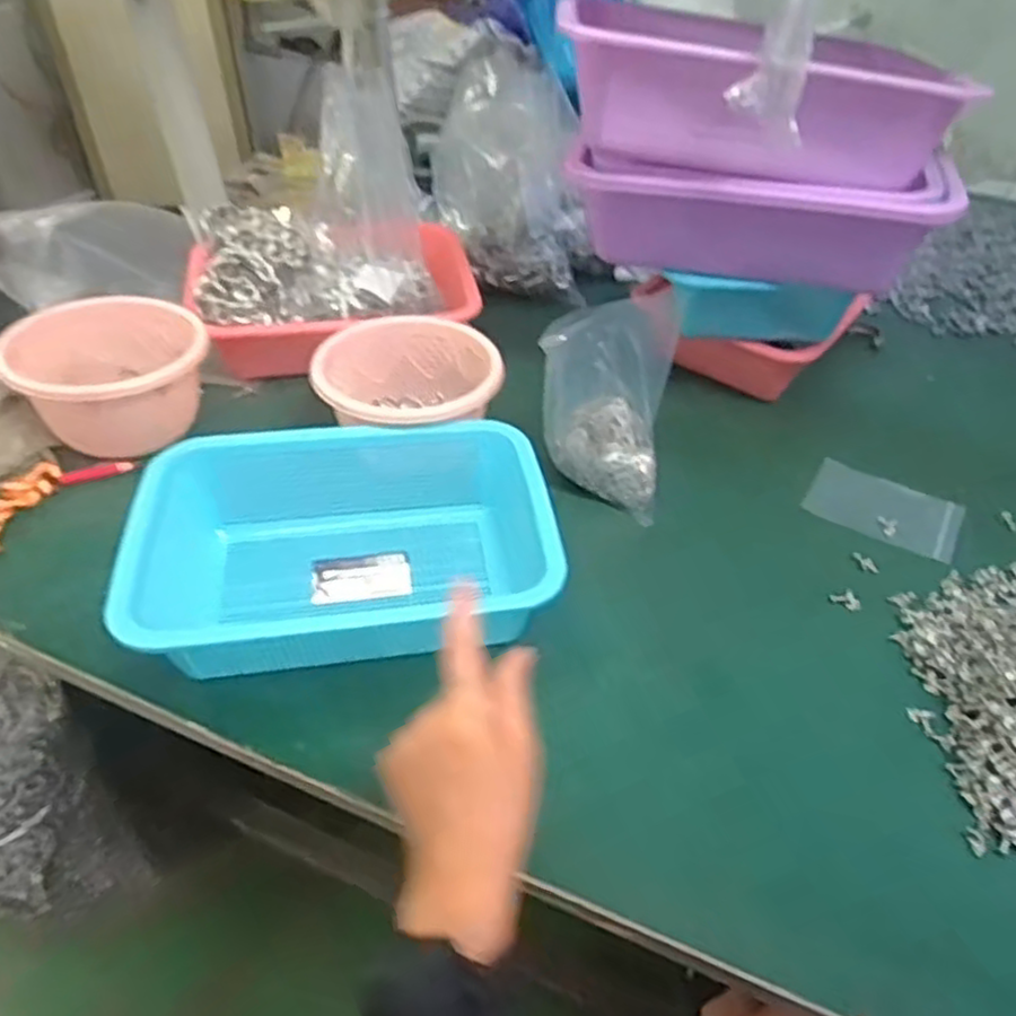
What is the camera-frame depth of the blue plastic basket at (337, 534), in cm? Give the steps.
Edges: (106, 588), (565, 554)
Real span parallel to the image plane ≈ 31.9 cm
Span in pixels = sqrt((565 - 106)^2 + (588 - 554)^2) = 460 px
Focal length ≈ 780 px
Depth = focal length * real span / span in pixels = 780 * 31.9 / 460 = 54.1 cm
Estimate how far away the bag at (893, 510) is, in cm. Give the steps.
Edges: (810, 484), (958, 537)
Real span parallel to the image plane ≈ 13.5 cm
Span in pixels = sqrt((958 - 810)^2 + (537 - 484)^2) = 157 px
Depth = focal length * real span / span in pixels = 780 * 13.5 / 157 = 67.1 cm
